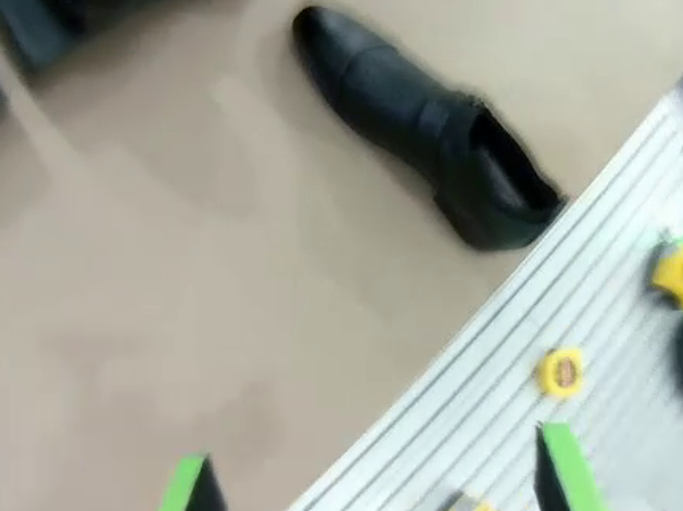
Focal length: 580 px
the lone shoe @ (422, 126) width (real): 3.0 inches
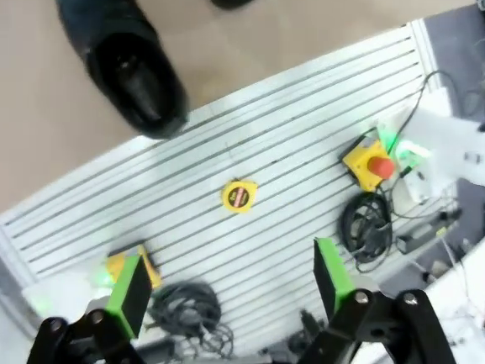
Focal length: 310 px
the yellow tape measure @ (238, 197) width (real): 2.5 inches
